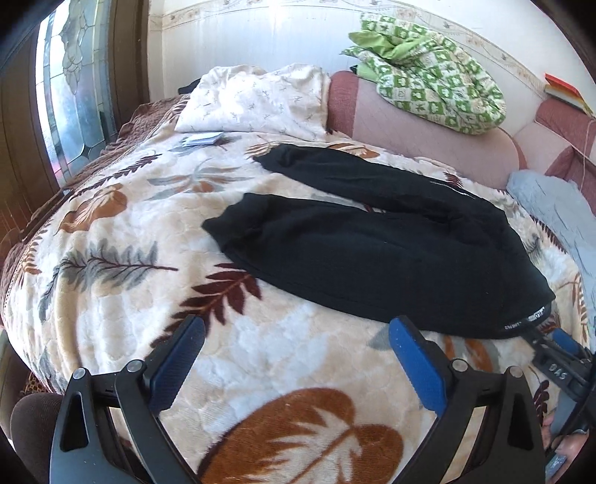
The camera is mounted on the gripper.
[request] Compare the depth of the spot at pixel (x=288, y=282) and the spot at pixel (x=236, y=83); which is closer to the camera? Reply in plain English.
[reply] Looks like the spot at pixel (x=288, y=282).
[request] how far between the spot at pixel (x=439, y=167) and the spot at pixel (x=169, y=147)
Roughly is fine. Reply in plain English.
[reply] Straight line: 70 centimeters.
[request] Please tell me the depth of the spot at pixel (x=439, y=167) as seen from the camera. Roughly is fine. Reply in plain English.
[reply] It's roughly 52 centimeters from the lens.
[request] How far away does the spot at pixel (x=343, y=233) sit from the point where this was shot? Roughly is fine. Reply in plain English.
[reply] Estimated at 25 centimeters.
[request] Tell me how far into the scene the spot at pixel (x=446, y=265) sits, measured from the camera. Roughly is fine. Reply in plain English.
[reply] 23 centimeters.
[request] camera to the spot at pixel (x=169, y=147) distance pls
Roughly is fine. Reply in plain English.
[reply] Its depth is about 42 centimeters.
[request] Estimate the camera's range to the spot at pixel (x=274, y=244). Roughly is fine. Reply in plain English.
[reply] 22 centimeters.
